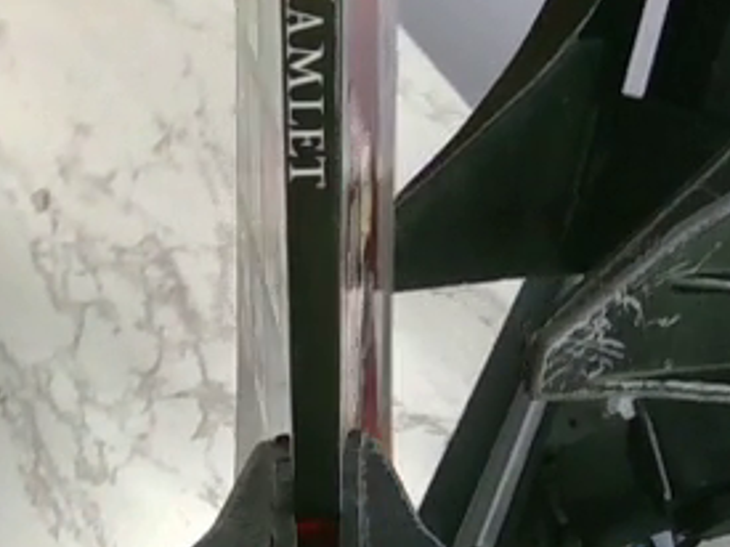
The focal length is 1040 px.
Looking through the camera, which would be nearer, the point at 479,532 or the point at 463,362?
the point at 479,532

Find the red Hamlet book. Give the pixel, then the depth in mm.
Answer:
(311, 115), 92 mm

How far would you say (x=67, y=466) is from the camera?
387mm

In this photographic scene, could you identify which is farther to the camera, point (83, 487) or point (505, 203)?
point (83, 487)

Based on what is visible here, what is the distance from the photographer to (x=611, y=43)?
0.866ft

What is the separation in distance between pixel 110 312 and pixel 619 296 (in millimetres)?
287

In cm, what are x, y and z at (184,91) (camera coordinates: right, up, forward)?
(-9.3, 9.2, 53.5)

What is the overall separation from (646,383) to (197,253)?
31.3 cm

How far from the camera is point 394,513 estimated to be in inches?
4.27

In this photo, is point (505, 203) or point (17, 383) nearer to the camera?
point (505, 203)

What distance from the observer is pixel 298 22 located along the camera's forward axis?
0.09 meters

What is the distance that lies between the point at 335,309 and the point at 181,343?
1.193 ft

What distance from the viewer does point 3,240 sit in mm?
416

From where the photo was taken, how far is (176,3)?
0.57 metres

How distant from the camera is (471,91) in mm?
807

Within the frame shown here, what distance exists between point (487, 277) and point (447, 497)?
29.0cm

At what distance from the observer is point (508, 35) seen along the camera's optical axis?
77.5 cm

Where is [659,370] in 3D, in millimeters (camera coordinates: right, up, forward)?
(59, -19, 208)
